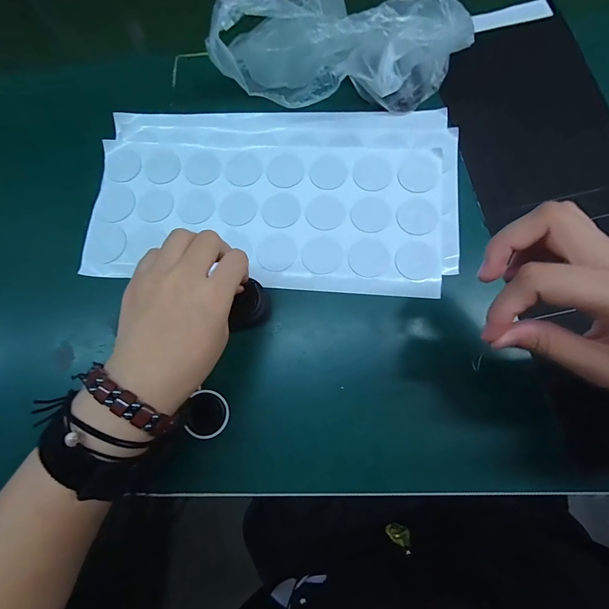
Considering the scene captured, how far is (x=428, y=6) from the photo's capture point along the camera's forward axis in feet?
0.917

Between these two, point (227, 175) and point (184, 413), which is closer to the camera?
point (184, 413)

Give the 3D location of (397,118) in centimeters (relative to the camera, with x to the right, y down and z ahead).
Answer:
(9.0, -17.9, 32.4)

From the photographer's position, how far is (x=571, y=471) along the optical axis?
0.249 metres

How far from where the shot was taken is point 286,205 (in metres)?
0.314

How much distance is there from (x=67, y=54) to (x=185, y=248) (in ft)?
2.447

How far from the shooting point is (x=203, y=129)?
33.8 cm

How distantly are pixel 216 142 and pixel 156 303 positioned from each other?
205 millimetres

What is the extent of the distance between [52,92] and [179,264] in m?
0.704

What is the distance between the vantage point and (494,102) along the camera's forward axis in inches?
15.31

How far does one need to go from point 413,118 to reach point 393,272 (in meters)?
0.155

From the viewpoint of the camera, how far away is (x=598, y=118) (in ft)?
1.029

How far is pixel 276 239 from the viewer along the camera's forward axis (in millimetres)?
307

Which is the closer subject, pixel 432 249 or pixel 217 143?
pixel 432 249

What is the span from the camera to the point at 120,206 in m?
0.323

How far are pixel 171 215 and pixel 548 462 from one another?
0.382m

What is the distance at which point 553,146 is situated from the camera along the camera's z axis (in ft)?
1.155

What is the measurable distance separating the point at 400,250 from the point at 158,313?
20.4cm

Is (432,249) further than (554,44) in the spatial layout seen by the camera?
No

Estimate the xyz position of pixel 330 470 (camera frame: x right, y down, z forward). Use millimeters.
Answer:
(25, 158, 319)

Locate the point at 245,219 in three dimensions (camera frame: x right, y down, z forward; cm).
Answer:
(-5.5, -7.9, 31.2)
